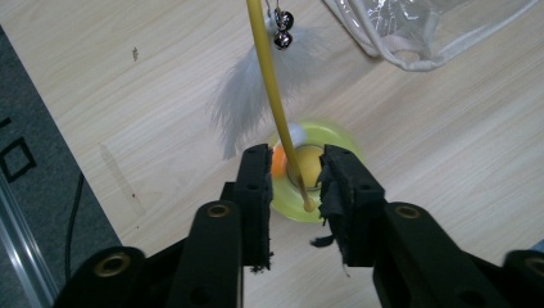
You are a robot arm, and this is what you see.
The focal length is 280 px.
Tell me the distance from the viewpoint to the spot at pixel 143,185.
About 28.6 cm
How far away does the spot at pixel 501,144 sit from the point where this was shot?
About 27.3 cm
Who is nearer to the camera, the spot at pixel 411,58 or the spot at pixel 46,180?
The spot at pixel 411,58
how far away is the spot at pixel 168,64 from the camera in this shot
About 30.0 cm
